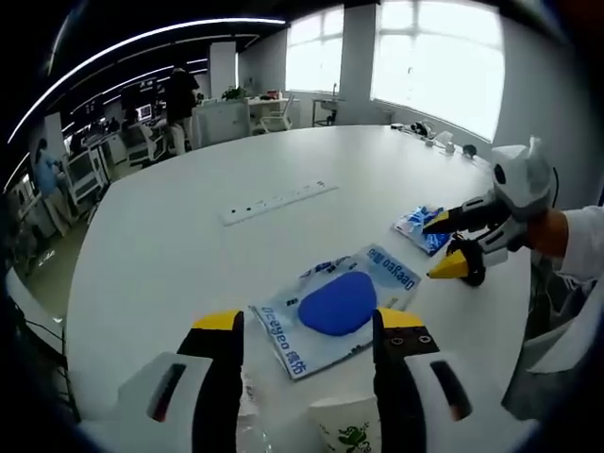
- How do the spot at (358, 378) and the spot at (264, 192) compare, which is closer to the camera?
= spot at (358, 378)
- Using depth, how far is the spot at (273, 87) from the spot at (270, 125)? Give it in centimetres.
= 268.2
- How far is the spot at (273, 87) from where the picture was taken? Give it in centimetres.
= 409.5
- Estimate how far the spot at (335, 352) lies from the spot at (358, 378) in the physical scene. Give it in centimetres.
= 4.4
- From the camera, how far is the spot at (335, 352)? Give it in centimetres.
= 19.3
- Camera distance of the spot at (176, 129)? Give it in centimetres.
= 185.1
